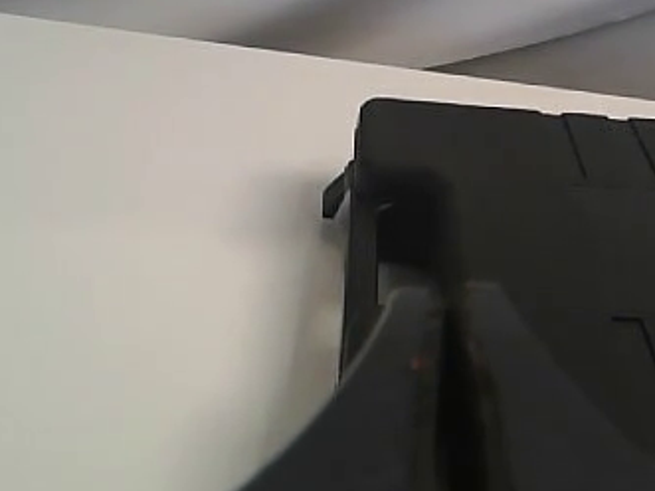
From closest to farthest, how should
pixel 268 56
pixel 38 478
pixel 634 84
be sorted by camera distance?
1. pixel 38 478
2. pixel 268 56
3. pixel 634 84

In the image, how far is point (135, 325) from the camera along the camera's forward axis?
1.480 ft

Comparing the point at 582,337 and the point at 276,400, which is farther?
the point at 276,400

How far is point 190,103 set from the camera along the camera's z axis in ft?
2.067

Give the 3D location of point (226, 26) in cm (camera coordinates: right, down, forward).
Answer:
(-10.1, -21.7, 96.8)

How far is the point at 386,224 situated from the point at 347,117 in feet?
0.557

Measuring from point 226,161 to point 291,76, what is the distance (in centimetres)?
12.6

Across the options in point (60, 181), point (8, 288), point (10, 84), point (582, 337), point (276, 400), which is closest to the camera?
point (582, 337)

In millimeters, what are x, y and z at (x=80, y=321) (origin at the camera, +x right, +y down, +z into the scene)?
(-107, 32, 451)

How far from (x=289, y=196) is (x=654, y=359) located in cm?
25.9

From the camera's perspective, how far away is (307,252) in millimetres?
500

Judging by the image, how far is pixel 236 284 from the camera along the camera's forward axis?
0.477 meters

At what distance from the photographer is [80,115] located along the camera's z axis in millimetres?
610

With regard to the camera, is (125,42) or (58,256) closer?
(58,256)

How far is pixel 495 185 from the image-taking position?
439mm

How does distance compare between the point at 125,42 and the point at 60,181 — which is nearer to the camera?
the point at 60,181

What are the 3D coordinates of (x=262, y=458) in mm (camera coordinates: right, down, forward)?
(-24, 80, 388)

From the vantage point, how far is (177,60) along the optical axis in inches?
26.89

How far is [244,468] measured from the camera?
384mm

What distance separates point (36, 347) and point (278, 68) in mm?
308

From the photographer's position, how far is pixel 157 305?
46.2cm

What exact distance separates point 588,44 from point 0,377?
2.234 ft

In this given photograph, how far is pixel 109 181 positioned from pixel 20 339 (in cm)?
13.2
